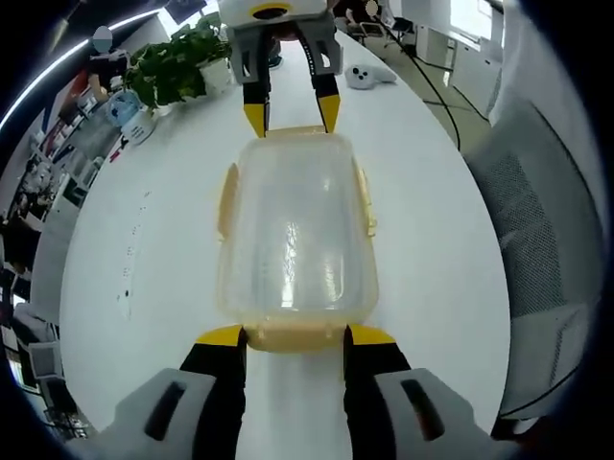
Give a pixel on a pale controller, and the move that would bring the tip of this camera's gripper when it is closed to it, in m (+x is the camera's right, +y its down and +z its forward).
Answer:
(367,75), offset (0.146, -0.395, 0.206)

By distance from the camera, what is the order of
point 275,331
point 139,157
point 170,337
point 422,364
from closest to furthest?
point 275,331 < point 422,364 < point 170,337 < point 139,157

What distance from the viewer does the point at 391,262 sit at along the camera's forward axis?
0.205 metres

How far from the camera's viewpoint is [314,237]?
196mm

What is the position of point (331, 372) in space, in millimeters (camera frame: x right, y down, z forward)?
(29, 140, 167)

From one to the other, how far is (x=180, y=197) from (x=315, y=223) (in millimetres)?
247

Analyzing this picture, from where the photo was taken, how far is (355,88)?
360mm

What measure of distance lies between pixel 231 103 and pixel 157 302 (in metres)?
0.462

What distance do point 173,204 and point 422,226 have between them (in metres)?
0.379

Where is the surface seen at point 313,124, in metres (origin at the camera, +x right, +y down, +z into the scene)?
(0.018, -0.188, 0.319)

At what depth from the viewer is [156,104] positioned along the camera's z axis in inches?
15.44

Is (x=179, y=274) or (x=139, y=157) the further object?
(x=139, y=157)

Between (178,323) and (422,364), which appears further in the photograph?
(178,323)

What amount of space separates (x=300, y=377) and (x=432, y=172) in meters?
0.311

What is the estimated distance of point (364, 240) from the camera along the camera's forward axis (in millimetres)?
191

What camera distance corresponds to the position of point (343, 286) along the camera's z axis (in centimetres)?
17.7

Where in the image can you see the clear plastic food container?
[295, 235]

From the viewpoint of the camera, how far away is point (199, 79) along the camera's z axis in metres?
0.367

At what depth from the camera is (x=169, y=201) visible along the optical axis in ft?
0.993

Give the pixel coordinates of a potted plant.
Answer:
(177,62)
